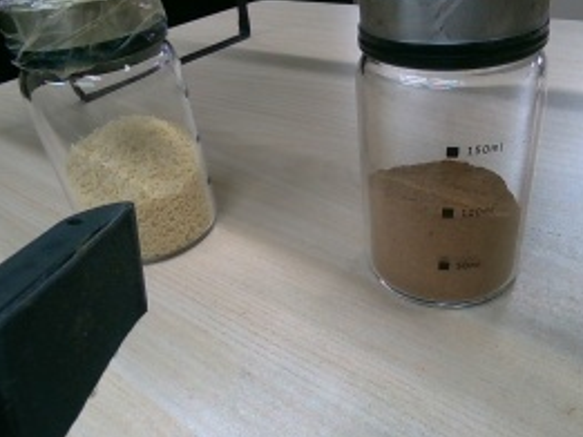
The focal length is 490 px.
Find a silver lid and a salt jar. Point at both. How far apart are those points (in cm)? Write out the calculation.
Silver lid: at (465, 1), depth ≈ 11.9 cm
Salt jar: at (83, 18), depth ≈ 15.7 cm
Difference in the image plane ≈ 11.4 cm
Depth difference = 15.7 - 11.9 = 3.8 cm
Distance = √(difference in the image plane² + depth difference²) = √(11.4² + 3.8²) = 12.0 cm
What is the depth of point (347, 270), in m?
0.195
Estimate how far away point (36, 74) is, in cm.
16.7
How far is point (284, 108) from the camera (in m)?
0.341
